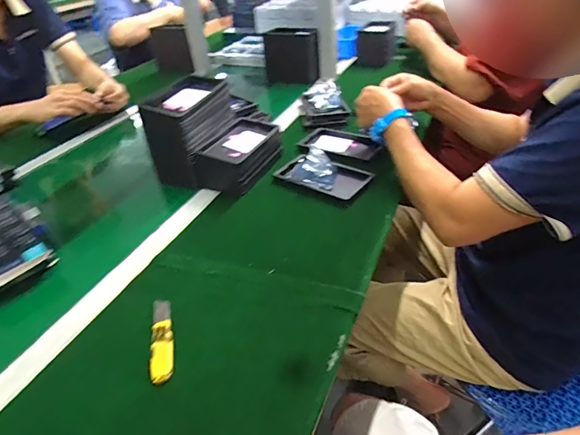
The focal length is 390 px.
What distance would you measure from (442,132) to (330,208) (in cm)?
60.5

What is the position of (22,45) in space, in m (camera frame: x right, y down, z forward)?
(-0.772, -0.497, 1.127)

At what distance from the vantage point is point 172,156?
673 mm

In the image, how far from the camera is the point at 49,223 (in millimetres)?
1270

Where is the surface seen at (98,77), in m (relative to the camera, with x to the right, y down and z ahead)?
(-0.600, -0.437, 1.221)

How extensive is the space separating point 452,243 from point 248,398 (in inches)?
14.14

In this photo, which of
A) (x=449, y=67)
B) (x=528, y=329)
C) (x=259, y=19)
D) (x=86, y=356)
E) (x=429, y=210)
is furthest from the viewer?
(x=259, y=19)

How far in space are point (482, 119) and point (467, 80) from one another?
0.213 metres

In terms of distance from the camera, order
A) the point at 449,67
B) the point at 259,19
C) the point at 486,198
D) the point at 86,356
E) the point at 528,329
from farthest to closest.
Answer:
the point at 259,19 > the point at 449,67 > the point at 528,329 > the point at 486,198 > the point at 86,356

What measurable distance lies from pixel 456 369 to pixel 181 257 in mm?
536

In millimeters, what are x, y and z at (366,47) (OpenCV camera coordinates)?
(224, -499, 1145)

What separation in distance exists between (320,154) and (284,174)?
76 mm

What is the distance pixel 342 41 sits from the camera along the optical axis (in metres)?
1.158

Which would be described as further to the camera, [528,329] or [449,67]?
[449,67]

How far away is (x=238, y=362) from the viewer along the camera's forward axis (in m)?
0.418

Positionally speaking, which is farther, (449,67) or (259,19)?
(259,19)

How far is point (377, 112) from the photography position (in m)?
0.674

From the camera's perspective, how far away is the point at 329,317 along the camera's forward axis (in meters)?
0.453

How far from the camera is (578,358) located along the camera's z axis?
63.0cm

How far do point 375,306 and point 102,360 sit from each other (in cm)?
50.1

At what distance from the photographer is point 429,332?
723mm

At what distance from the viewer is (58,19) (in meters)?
1.204

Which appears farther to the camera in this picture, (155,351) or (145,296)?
(145,296)
